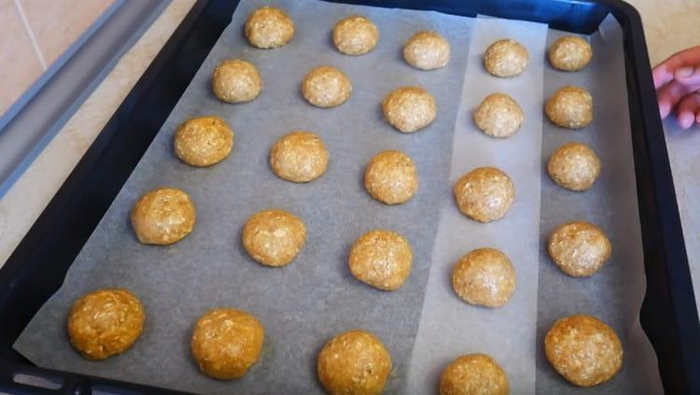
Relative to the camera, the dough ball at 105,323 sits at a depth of 49.8 centimetres.
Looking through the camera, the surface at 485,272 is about 52.6 centimetres away.
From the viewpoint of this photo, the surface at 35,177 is 57.9 centimetres away.
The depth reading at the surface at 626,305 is 52.7 centimetres.
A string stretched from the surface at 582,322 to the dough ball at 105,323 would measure 25.7 centimetres.
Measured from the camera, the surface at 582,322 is 51.3 centimetres away.
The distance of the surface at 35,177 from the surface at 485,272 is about 28.0 centimetres.
